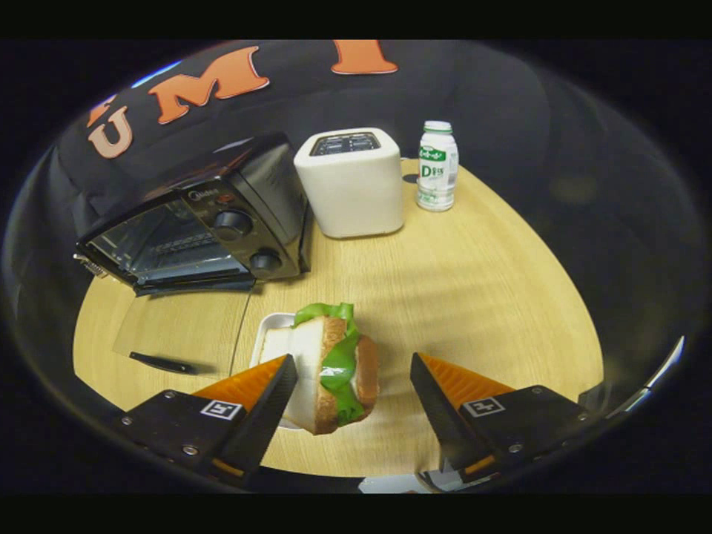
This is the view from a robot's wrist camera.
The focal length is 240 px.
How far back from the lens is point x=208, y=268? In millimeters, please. Around 318 millimeters.
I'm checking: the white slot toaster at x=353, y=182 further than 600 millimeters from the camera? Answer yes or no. No.
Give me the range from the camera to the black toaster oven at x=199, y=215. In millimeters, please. Around 197 millimeters.
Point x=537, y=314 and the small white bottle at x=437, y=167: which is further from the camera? The small white bottle at x=437, y=167.
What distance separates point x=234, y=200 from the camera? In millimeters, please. Around 192 millimeters.
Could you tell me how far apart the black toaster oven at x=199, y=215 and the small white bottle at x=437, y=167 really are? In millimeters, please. Around 317 millimeters.
